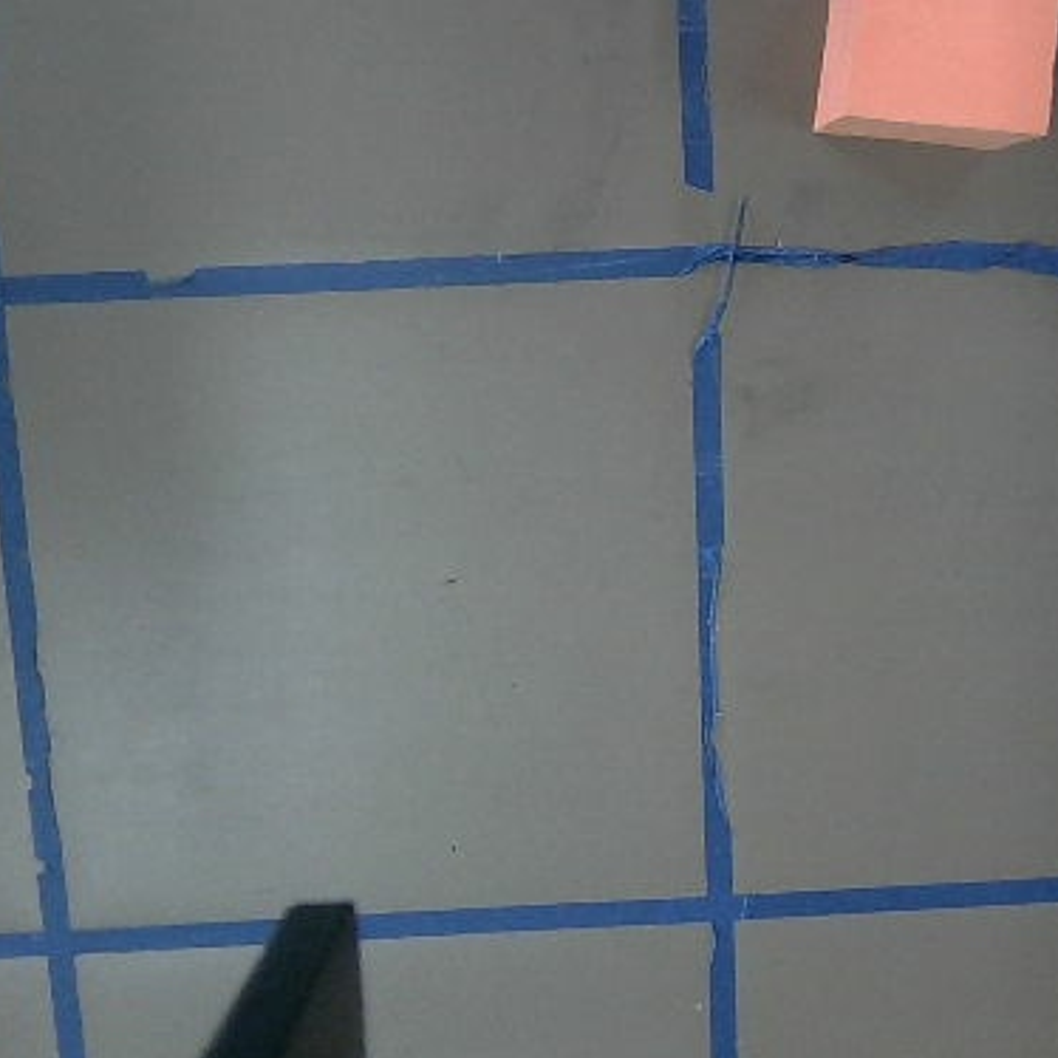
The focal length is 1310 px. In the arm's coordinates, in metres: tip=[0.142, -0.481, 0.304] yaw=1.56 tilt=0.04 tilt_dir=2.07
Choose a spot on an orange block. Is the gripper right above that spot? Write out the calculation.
Orange block: at (946, 4)
Where the gripper would land: (666, 544)
Offset right in the image ≈ 0.082 m
Offset up in the image ≈ 0.167 m
Image right, in the arm's axes = (cos(yaw), sin(yaw)) = (cos(1.56), sin(1.56)) = (0.011, 1.000)
Image up, in the arm's axes = (-sin(yaw), cos(yaw)) = (-1.000, 0.011)
Move = offset right · image right + offset up · image up = 0.082 · (0.011, 1.000) + 0.167 · (-1.000, 0.011) = (-0.166, 0.084) m
Target = tip + move = (0.142, -0.481) + (-0.166, 0.084) = (-0.024, -0.397) m
Distance to move = √((-0.166)² + 0.084²) = 0.186 m
Lined up (within 0.02 m)? 0.186 ≥ 0.02, so no
